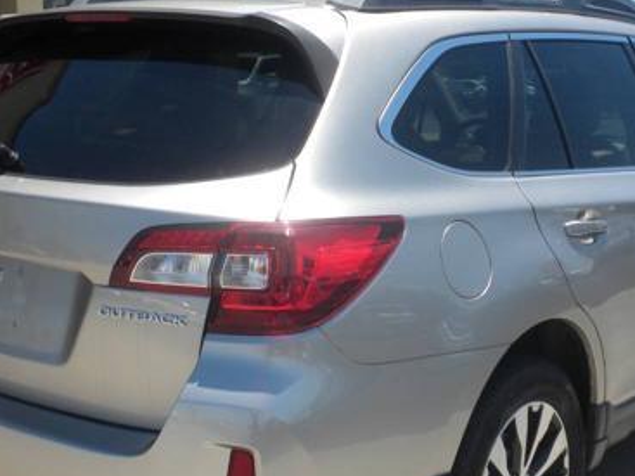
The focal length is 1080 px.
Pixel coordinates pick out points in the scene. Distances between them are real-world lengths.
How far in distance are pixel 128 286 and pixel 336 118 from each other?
649mm

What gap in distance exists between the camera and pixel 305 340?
7.82 ft

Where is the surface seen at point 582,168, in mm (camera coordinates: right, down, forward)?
(839, -219, 3422)

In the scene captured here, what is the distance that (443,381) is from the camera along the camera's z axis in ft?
8.71

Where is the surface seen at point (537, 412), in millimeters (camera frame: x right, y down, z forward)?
(634, 504, 3078)

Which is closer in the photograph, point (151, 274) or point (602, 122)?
point (151, 274)

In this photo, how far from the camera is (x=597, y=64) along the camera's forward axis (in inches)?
149

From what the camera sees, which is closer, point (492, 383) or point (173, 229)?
point (173, 229)

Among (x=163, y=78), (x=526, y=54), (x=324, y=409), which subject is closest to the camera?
(x=324, y=409)

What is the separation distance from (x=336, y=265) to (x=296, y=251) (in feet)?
0.35

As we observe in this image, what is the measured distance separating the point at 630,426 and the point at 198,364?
6.20ft

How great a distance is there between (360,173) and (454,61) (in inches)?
25.9

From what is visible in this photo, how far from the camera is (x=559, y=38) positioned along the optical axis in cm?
361

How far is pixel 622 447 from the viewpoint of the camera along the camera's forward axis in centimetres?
469

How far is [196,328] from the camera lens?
2.40 m

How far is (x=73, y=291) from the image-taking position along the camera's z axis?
8.45ft

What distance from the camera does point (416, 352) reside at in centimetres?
258

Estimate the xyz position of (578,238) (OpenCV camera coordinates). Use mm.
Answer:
(781, 0, 3219)

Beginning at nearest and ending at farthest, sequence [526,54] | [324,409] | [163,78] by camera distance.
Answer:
[324,409], [163,78], [526,54]

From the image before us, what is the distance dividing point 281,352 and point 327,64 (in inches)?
30.7

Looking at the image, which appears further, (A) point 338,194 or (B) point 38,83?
(B) point 38,83

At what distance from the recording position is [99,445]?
97.6 inches

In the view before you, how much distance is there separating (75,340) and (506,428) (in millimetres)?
1193
